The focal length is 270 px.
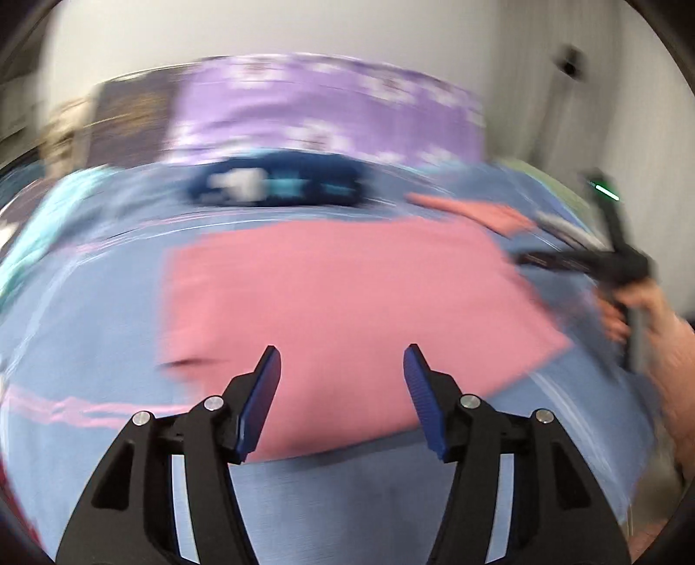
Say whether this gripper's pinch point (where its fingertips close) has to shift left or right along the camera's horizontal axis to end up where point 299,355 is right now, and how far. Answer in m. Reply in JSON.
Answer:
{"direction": "left", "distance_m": 0.035}

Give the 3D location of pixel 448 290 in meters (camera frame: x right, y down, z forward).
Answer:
(0.118, 0.008, 0.288)

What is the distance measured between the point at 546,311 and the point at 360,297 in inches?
9.90

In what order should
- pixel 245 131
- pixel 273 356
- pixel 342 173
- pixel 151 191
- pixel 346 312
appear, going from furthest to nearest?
pixel 245 131 → pixel 151 191 → pixel 342 173 → pixel 346 312 → pixel 273 356

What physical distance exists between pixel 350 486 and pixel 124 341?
8.97 inches

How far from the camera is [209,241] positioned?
30.7 centimetres

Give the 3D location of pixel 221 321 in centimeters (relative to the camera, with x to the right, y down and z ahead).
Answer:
(-10.8, 3.4, 21.7)

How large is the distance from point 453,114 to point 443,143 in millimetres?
201

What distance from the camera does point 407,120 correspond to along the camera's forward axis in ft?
3.361

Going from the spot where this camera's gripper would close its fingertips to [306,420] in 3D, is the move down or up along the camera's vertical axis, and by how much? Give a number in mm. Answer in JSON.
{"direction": "down", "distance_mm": 58}

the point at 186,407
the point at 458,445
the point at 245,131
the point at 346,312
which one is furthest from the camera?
the point at 245,131

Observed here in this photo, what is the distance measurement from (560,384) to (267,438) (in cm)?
27.5

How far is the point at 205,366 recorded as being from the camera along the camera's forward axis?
0.181 metres

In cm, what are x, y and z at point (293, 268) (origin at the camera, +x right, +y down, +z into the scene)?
(-5.4, -1.5, 28.3)

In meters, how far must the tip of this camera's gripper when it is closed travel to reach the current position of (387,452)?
0.082

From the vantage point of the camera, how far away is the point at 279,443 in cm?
14.6

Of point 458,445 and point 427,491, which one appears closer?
point 458,445

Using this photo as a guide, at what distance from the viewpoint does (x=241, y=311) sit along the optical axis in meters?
0.229

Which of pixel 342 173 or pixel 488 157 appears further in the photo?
pixel 488 157

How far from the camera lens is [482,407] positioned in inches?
2.73

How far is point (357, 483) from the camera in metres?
0.129

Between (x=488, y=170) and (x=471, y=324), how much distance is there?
824 millimetres

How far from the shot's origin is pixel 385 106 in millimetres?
986

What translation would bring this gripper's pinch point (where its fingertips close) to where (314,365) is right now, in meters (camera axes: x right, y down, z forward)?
(-0.022, 0.028, 0.066)

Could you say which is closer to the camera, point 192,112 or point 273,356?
point 273,356

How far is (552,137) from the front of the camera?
913mm

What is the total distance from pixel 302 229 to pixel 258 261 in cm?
9.0
